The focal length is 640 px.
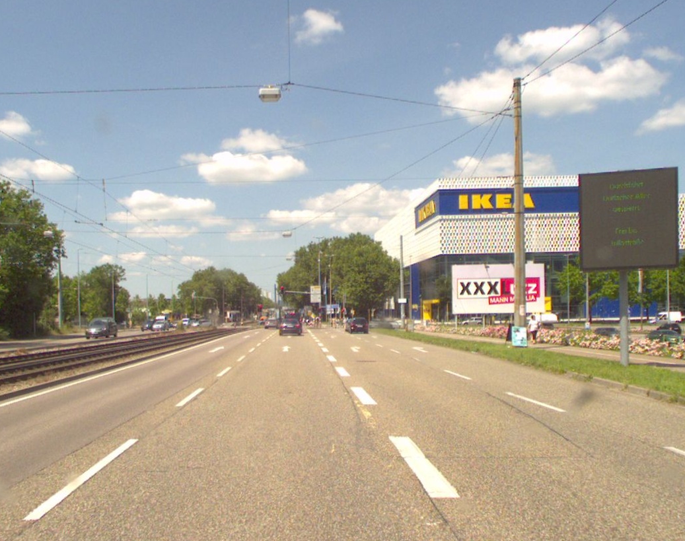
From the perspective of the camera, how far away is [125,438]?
25.7ft

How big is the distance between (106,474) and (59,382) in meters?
9.67

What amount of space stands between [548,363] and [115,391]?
43.2 ft

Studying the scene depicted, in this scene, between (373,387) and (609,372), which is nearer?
(373,387)

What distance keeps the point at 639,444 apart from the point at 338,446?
357 cm

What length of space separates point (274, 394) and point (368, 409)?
271 centimetres

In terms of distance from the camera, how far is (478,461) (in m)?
6.75

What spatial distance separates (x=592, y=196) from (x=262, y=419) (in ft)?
42.4

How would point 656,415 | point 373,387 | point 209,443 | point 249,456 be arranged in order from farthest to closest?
point 373,387, point 656,415, point 209,443, point 249,456

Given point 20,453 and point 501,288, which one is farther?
point 501,288

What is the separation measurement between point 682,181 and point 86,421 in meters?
16.1

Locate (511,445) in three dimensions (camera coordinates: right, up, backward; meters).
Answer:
(1.94, -2.04, -7.57)

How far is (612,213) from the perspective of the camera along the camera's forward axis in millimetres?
18447

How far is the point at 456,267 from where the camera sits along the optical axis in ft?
188

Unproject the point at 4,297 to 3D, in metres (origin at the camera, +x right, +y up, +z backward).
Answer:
(-31.78, -2.52, -57.31)

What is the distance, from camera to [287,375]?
16.7 m

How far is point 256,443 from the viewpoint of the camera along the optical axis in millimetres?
7566

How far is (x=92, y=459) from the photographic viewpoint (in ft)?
21.7

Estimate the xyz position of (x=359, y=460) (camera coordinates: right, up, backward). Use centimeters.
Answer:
(15, -200, -668)

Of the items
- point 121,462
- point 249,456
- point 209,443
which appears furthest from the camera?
point 209,443

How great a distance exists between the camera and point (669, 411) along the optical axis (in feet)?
35.6

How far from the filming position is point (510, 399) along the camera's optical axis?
1223 cm

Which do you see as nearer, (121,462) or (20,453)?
(121,462)
